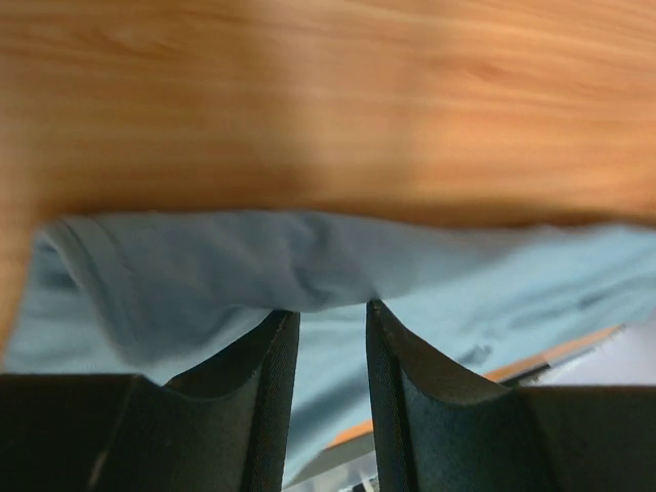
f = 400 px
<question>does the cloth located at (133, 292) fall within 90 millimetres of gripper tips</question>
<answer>yes</answer>
